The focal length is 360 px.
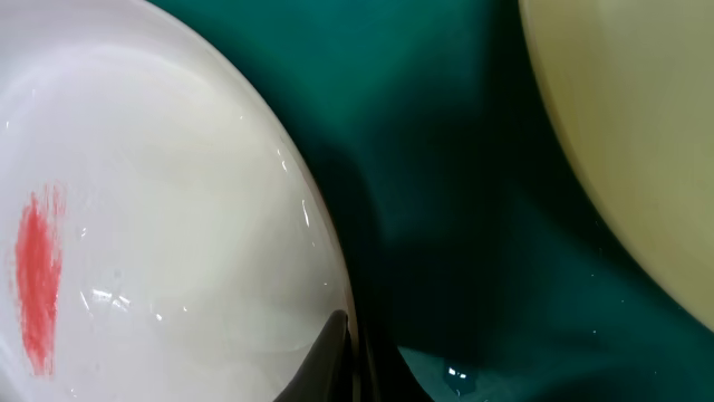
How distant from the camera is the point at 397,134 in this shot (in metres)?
0.092

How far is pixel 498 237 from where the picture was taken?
89 mm

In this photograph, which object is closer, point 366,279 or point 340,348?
point 340,348

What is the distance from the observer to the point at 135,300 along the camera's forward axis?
12.0cm

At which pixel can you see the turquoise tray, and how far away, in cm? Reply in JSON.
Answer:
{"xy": [446, 223], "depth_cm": 9.2}

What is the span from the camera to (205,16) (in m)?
0.101

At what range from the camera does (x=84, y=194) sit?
121 millimetres

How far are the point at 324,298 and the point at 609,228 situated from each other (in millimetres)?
72

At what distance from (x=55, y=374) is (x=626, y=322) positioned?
191 millimetres

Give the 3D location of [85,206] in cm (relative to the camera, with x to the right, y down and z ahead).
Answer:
(-9.1, 0.2, 12.2)

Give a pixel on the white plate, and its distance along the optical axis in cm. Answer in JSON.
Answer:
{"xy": [167, 223], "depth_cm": 11.3}

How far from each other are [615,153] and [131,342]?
151mm

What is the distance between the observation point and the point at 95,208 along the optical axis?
0.396 ft

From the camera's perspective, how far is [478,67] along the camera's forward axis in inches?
3.34

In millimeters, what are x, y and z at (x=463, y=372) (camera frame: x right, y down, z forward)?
(30, 47, 97)

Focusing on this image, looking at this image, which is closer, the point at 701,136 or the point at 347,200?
the point at 701,136

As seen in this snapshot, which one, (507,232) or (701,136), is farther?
(507,232)

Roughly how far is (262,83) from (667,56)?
0.089 meters

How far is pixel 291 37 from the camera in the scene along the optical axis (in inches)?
3.79
